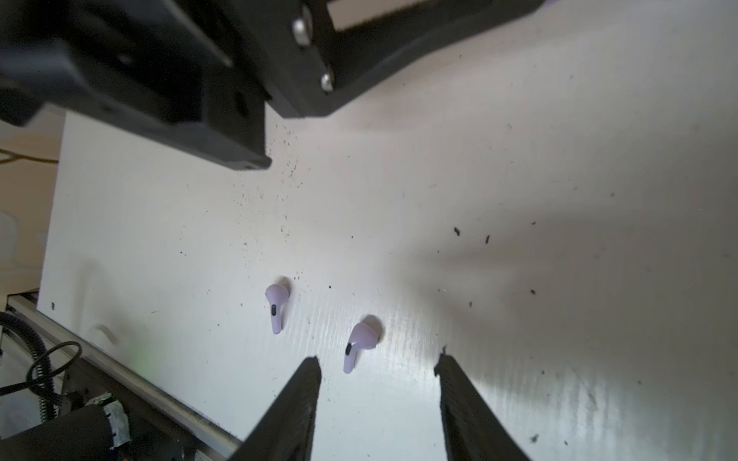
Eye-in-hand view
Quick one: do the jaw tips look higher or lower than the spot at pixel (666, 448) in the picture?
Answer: higher
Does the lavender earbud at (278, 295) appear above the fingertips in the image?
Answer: yes
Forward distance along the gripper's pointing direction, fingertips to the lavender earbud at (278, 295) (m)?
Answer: 0.076 m
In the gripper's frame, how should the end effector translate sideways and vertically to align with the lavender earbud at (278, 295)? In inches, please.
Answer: 2.6 in to the left, then 1.3 in down
